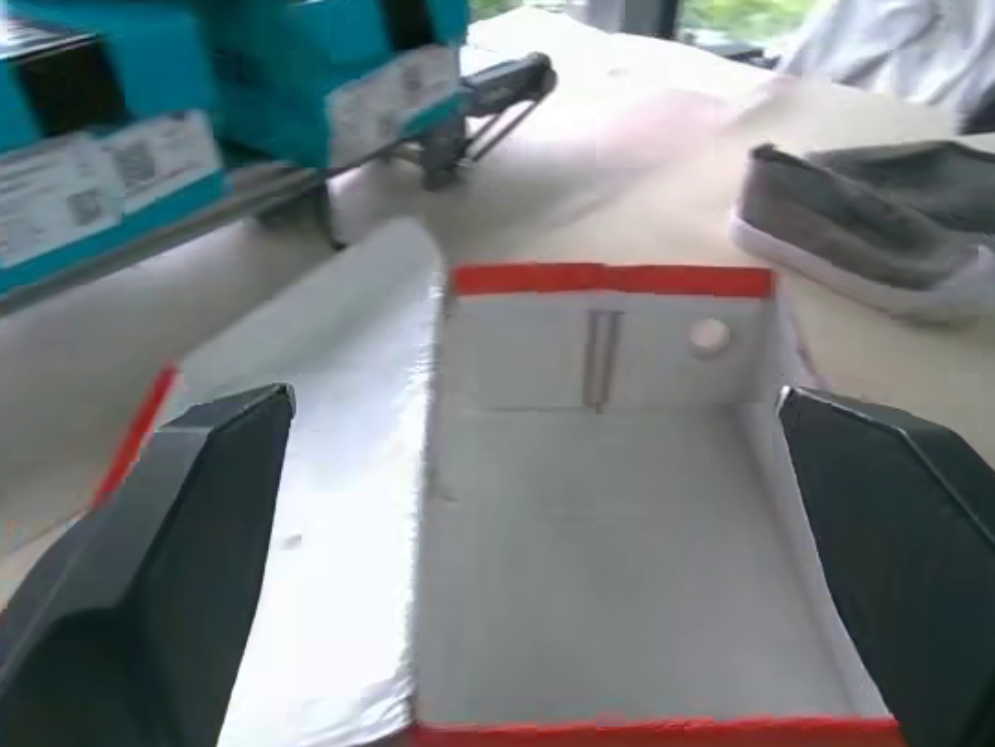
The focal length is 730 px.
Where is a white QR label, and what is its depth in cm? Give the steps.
Pixel: (39, 197)
Edge pixels: (23, 150), (61, 246)
Size in the image = sqrt((61 - 23)^2 + (246 - 150)^2) = 103 px
True size ≈ 4.0 cm
Distance from the camera = focal length * true size / size in the image = 730 * 4.0 / 103 = 28.3 cm
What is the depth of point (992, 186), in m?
0.474
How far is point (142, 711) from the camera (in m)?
0.066
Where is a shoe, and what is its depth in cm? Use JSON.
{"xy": [806, 218], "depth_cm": 44.0}
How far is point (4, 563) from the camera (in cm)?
27.3
